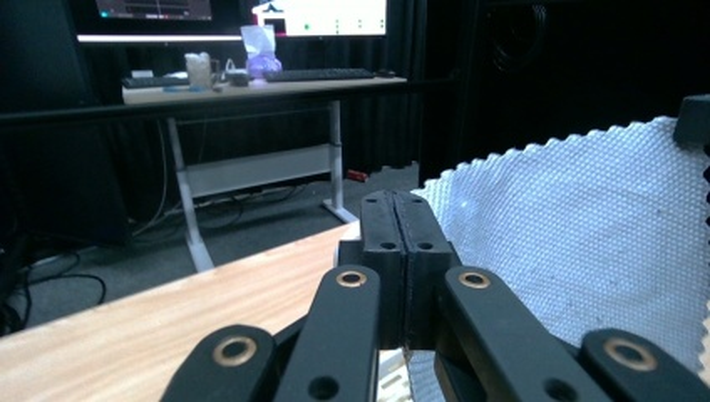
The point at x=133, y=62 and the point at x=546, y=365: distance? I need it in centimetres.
197.4
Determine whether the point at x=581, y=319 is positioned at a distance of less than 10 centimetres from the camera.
no
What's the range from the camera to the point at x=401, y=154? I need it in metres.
2.637
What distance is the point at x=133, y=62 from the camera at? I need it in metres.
1.612
